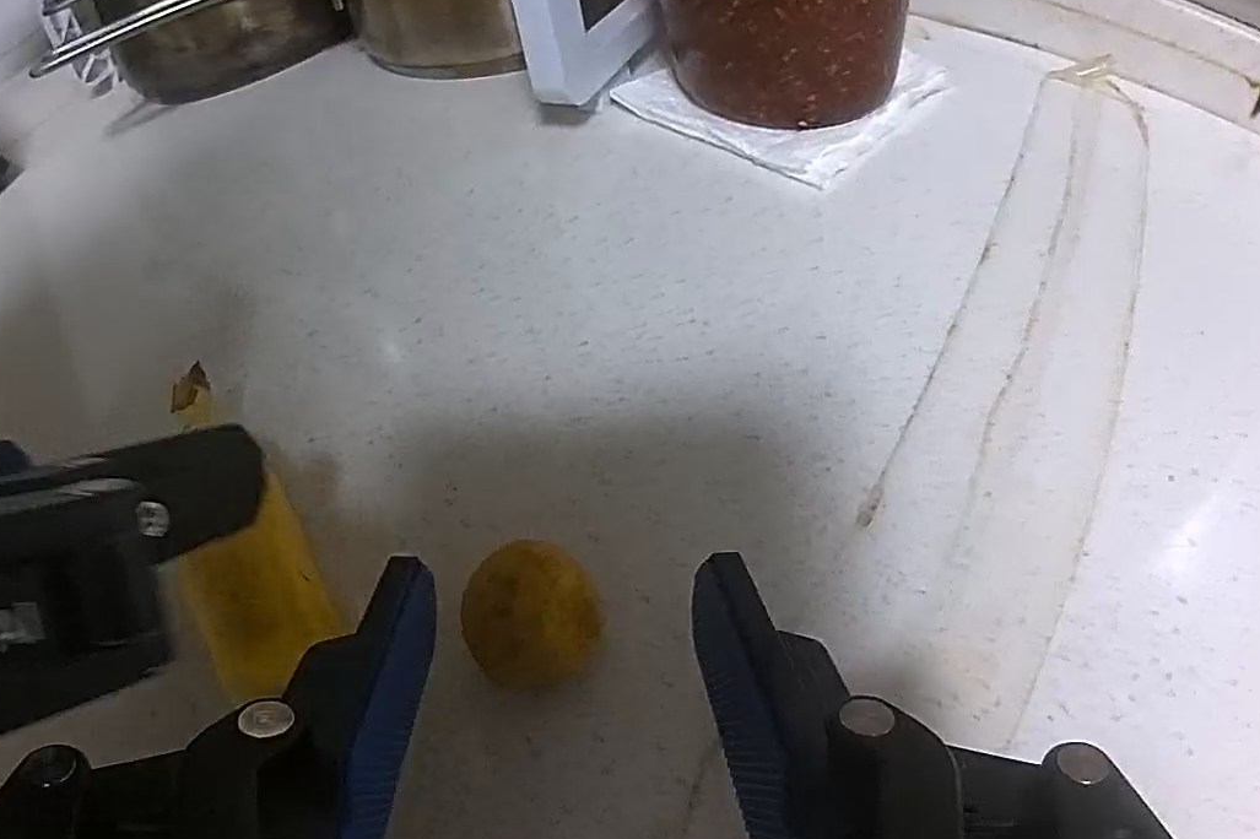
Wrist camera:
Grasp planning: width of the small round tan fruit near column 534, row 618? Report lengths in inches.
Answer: 1.0
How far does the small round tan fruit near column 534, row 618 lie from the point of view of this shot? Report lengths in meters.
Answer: 0.127
